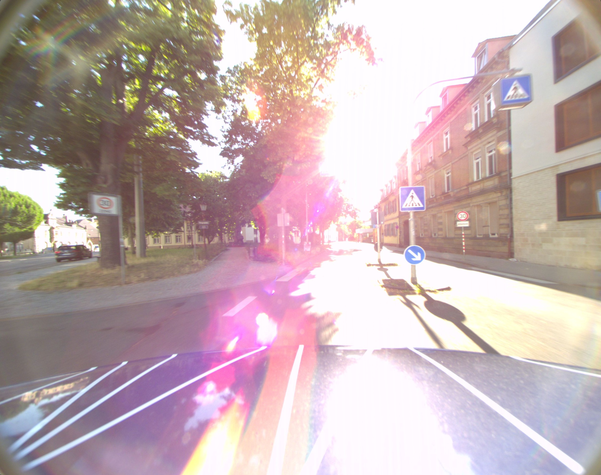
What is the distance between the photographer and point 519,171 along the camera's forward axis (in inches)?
428

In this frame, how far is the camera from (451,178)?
17305 millimetres

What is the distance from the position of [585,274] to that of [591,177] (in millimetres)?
3859

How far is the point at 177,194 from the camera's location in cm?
1014

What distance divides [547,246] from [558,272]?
83.0 inches

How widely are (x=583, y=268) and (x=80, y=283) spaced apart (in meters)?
18.9

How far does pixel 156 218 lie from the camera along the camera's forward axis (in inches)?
752

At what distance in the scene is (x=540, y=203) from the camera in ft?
32.6

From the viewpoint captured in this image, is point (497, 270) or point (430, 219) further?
point (430, 219)

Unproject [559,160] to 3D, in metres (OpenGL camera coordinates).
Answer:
(11.15, 3.43, -9.14)

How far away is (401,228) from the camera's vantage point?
28400mm

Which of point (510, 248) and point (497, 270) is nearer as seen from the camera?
point (497, 270)

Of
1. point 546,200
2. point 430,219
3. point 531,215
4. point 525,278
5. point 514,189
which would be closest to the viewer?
point 525,278

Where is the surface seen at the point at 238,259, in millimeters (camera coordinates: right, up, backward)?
(-4478, -1401, -14977)

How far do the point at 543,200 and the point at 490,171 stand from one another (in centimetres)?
428

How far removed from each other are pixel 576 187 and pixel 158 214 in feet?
79.8

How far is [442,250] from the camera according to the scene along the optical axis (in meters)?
18.4

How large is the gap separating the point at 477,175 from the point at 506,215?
397 cm

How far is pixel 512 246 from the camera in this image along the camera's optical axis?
37.9ft

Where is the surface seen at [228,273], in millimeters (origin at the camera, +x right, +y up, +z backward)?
(-3390, -1575, -9830)

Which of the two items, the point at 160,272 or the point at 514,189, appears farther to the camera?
the point at 514,189

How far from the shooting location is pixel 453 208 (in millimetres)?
16843

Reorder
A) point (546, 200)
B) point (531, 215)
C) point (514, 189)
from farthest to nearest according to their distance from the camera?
point (514, 189) > point (531, 215) > point (546, 200)
